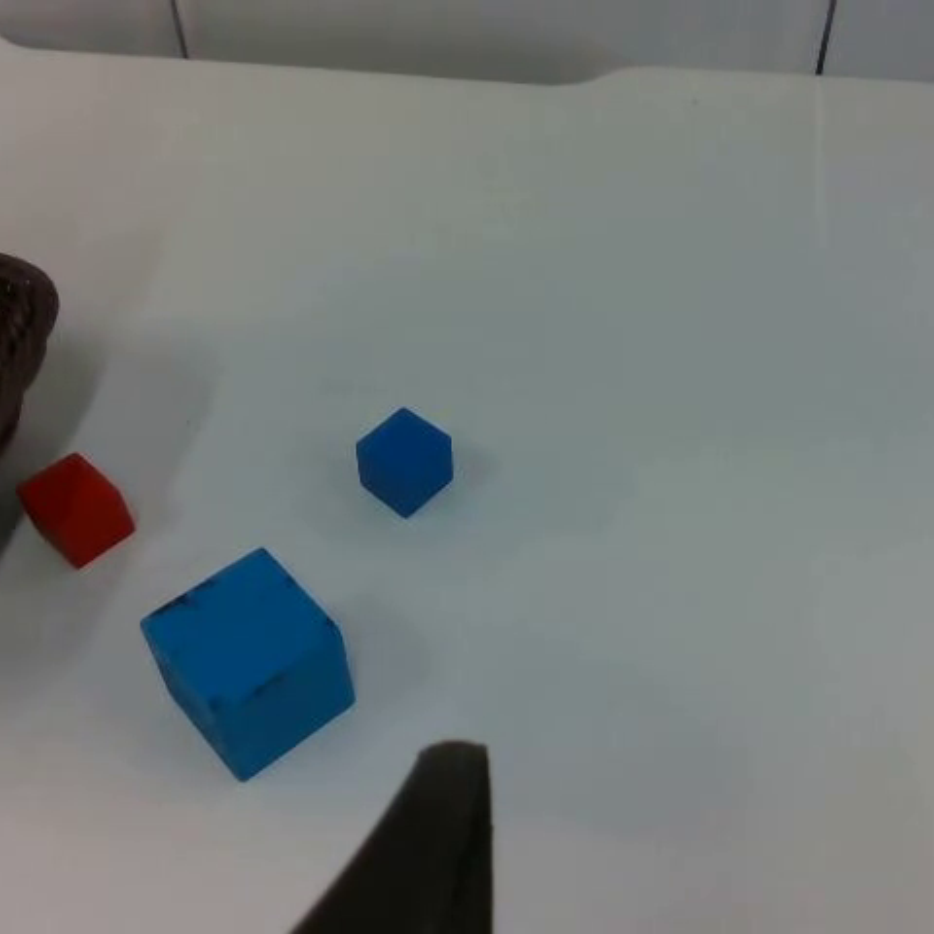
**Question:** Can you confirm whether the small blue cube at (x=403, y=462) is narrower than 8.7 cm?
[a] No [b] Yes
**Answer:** b

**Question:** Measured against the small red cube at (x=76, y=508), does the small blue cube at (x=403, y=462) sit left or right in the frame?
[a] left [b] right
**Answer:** b

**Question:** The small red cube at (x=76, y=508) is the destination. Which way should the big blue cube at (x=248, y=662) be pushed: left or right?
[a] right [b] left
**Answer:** b

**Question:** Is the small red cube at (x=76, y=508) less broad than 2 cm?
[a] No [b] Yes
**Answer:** a

